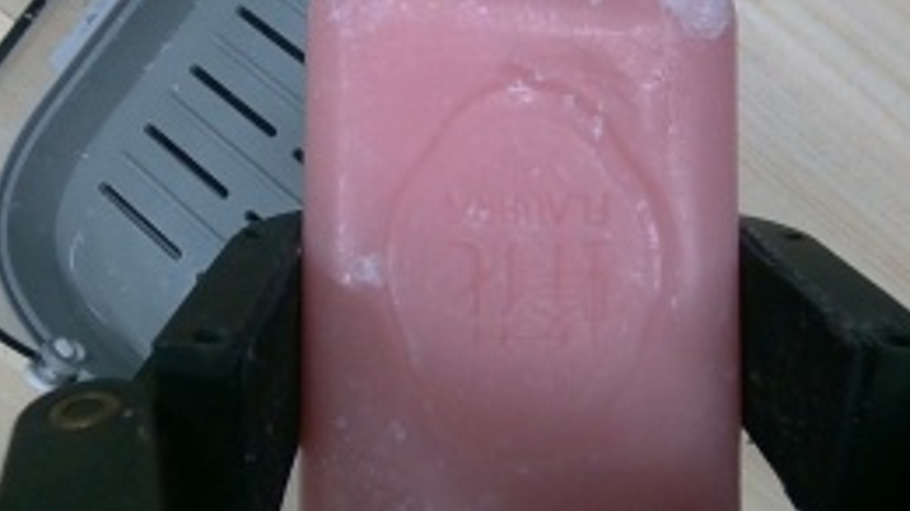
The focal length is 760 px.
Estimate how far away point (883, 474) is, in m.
0.072
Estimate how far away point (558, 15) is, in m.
0.083
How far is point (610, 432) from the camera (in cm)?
8.2
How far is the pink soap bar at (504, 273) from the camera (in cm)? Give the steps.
Physical size ≈ 4.9 cm
Edge pixels: (306, 273), (736, 273)
Apparent size = 736 − 306 = 430 px
Distance = focal length × physical size / apparent size = 760 × 4.9 / 430 = 8.7 cm
